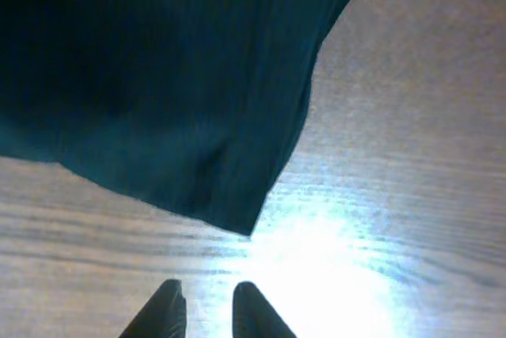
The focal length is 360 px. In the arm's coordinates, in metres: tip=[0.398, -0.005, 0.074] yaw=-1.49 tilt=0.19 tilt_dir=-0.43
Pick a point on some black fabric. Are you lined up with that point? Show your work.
Black fabric: at (127, 75)
Spot straight below the gripper: (193, 195)
Error right in the picture ~ -0.028 m
Error up in the picture ~ 0.056 m
Picture right, in the arm's axes = (cos(yaw), sin(yaw)) = (cos(-1.49), sin(-1.49)) = (0.081, -0.997)
Picture up, in the arm's axes = (-sin(yaw), cos(yaw)) = (0.997, 0.081)
Move = error right * picture right + error up * picture up = -0.028 * (0.081, -0.997) + 0.056 * (0.997, 0.081) = (0.054, 0.032) m
New position = tip + move = (0.398, -0.005) + (0.054, 0.032) = (0.452, 0.027) m
Distance to move = sqrt(0.054**2 + 0.032**2) = 0.063 m
Lined up (within 0.02 m)? 0.063 >= 0.02, so no
